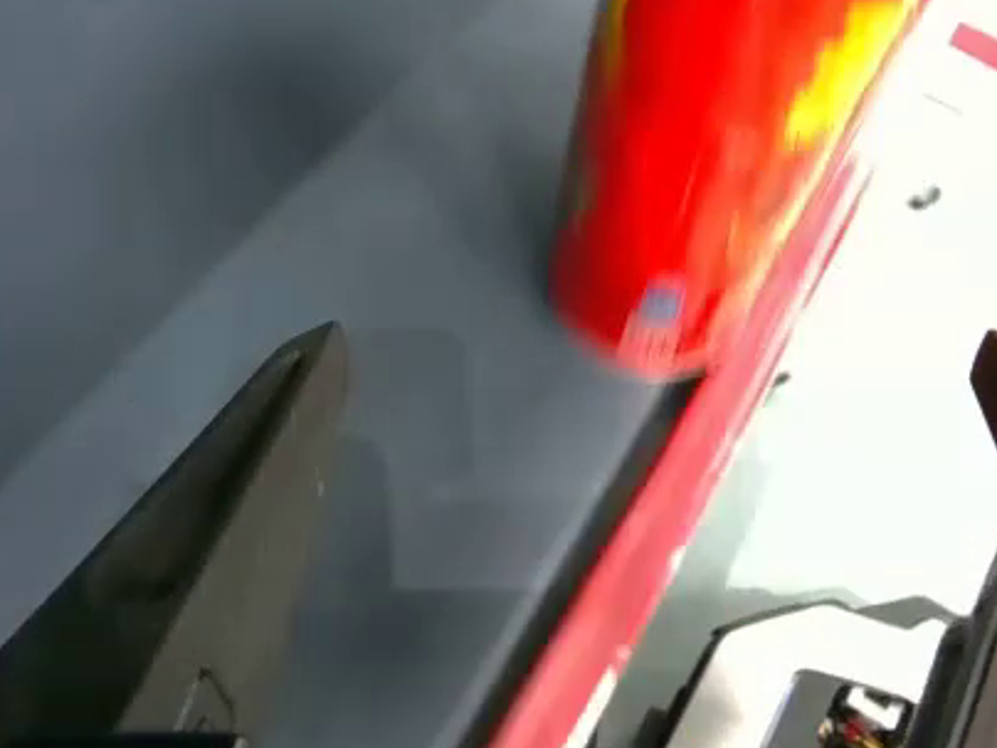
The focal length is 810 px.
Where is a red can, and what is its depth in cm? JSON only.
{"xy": [751, 18], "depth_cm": 14.3}
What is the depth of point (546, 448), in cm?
23.5
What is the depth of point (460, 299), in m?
0.253
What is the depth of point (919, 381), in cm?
138.8
